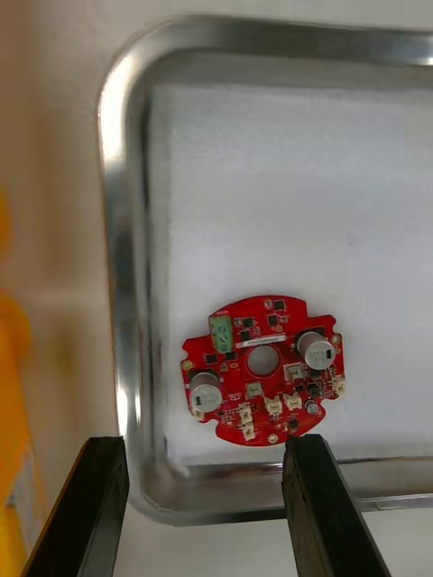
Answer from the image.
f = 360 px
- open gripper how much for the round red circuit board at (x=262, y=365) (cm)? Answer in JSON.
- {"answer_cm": 9.1}
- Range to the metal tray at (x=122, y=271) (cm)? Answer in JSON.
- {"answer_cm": 15.5}
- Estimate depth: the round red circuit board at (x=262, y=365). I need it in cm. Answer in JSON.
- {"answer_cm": 19.8}
